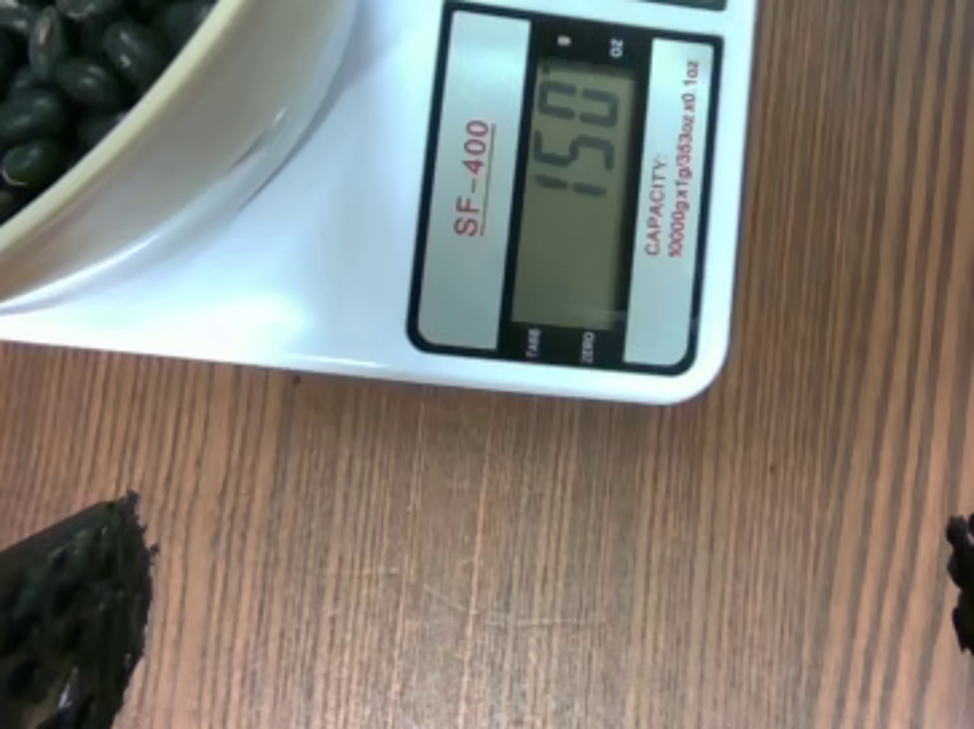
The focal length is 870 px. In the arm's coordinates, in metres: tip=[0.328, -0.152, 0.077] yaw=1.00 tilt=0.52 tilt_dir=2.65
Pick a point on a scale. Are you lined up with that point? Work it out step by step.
Scale: at (484, 237)
Going straight down, the gripper lands at: (588, 437)
Gap right in the picture ≈ -0.020 m
Gap up in the picture ≈ 0.041 m
Picture right, in the arm's axes = (cos(yaw), sin(yaw)) = (cos(1.00), sin(1.00)) = (0.540, 0.841)
Picture up, in the arm's axes = (-sin(yaw), cos(yaw)) = (-0.841, 0.540)
Move = gap right * picture right + gap up * picture up = -0.020 * (0.540, 0.841) + 0.041 * (-0.841, 0.540) = (-0.045, 0.005) m
New position = tip + move = (0.328, -0.152) + (-0.045, 0.005) = (0.283, -0.147) m
Distance to move = sqrt((-0.045)^2 + 0.005^2) = 0.045 m
Lined up (within 0.02 m)? 0.045 >= 0.02, so no
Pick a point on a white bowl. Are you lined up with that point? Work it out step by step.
White bowl: at (240, 89)
Going straight down, the gripper lands at: (588, 437)
Gap right in the picture ≈ -0.038 m
Gap up in the picture ≈ 0.053 m
Picture right, in the arm's axes = (cos(yaw), sin(yaw)) = (cos(1.00), sin(1.00)) = (0.540, 0.841)
Picture up, in the arm's axes = (-sin(yaw), cos(yaw)) = (-0.841, 0.540)
Move = gap right * picture right + gap up * picture up = -0.038 * (0.540, 0.841) + 0.053 * (-0.841, 0.540) = (-0.065, -0.003) m
New position = tip + move = (0.328, -0.152) + (-0.065, -0.003) = (0.263, -0.155) m
Distance to move = sqrt((-0.065)^2 + (-0.003)^2) = 0.065 m
Lined up (within 0.02 m)? 0.065 >= 0.02, so no
